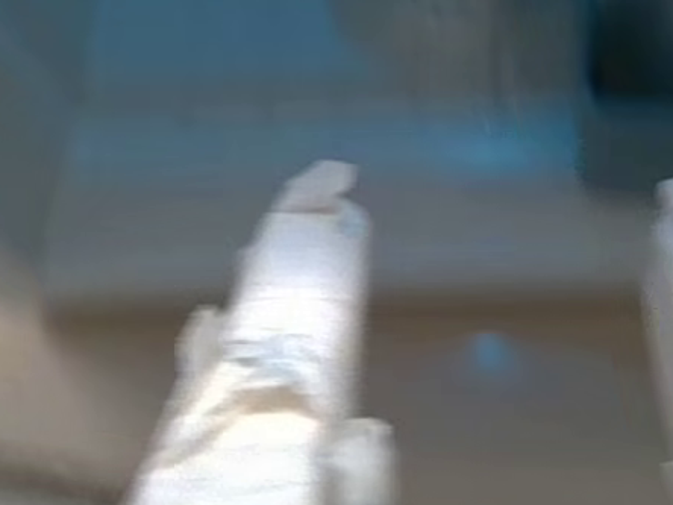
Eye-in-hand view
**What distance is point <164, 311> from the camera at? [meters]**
~0.425 meters

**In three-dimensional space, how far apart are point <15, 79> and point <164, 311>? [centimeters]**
~11.4 centimeters

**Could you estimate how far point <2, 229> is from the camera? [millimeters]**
~355 millimeters

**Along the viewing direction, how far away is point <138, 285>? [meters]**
~0.374 meters

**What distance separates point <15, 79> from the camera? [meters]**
~0.362 meters

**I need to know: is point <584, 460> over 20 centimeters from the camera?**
yes

